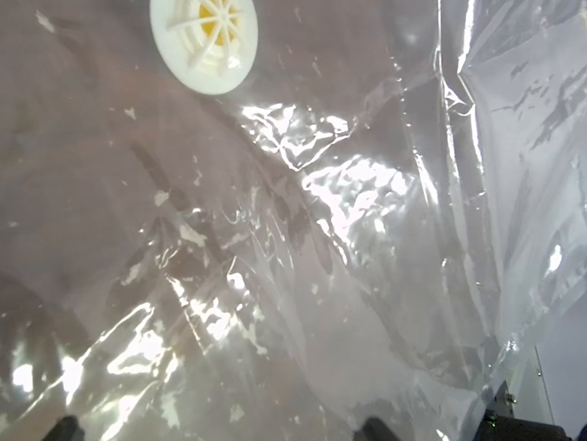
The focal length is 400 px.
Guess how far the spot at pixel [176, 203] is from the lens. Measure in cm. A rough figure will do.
about 17 centimetres

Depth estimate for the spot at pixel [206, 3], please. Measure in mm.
about 161 millimetres

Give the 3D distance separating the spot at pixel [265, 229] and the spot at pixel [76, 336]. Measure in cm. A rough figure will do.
about 10 centimetres

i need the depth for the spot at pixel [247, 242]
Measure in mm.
about 201 millimetres

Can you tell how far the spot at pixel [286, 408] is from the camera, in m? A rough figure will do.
about 0.23 metres

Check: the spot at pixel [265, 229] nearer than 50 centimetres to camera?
yep

